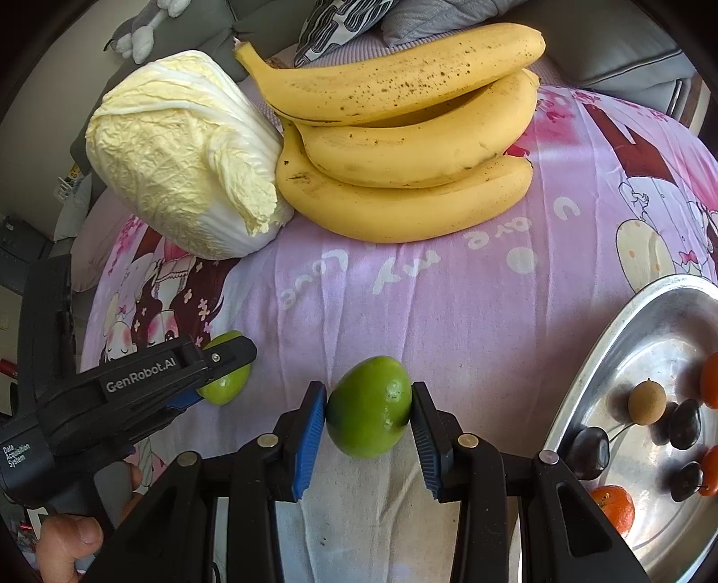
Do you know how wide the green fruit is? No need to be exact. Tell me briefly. Around 4 centimeters, I'd say.
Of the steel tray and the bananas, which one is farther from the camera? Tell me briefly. My answer is the bananas.
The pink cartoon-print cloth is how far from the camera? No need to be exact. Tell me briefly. It's about 15 centimeters away.
